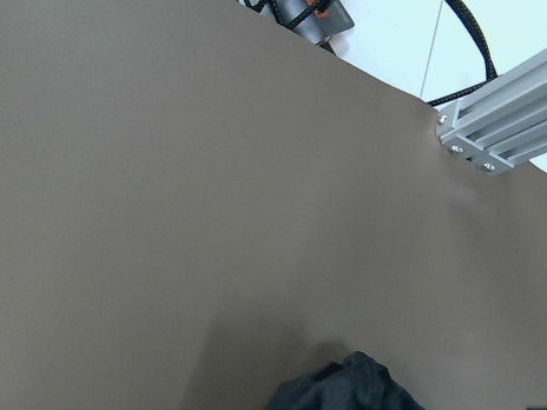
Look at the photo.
How much distance separates the camera from the surface at (536, 269) (centimeters)?
approx. 39.7 cm

What is the true 3D distance from the surface at (261, 154) to the surface at (536, 269) (centimeters)?
approx. 22.7 cm

If I drew a straight line from the surface at (5, 2) to the surface at (146, 233), how long would it be (centimeters)?
approx. 14.7 cm

